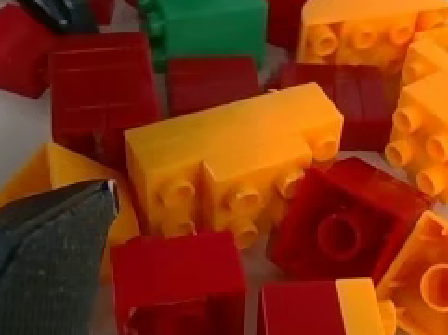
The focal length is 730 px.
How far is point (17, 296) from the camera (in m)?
0.071
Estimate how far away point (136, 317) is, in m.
0.171
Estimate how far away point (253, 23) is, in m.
0.261
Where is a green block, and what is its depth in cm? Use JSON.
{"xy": [201, 12], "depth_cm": 25.1}
